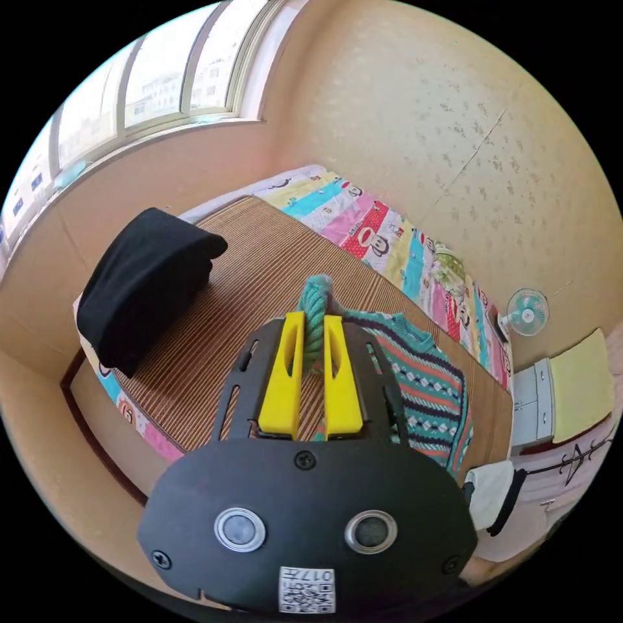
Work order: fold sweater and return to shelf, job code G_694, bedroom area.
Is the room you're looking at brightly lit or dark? Brightly lit, with daylight.
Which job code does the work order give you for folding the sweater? The job code is G_694.
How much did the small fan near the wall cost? Can't tell from a photo.
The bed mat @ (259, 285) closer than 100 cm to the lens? Yes.
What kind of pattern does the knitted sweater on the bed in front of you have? It has horizontal bands of stripes and geometric shapes in several colours.
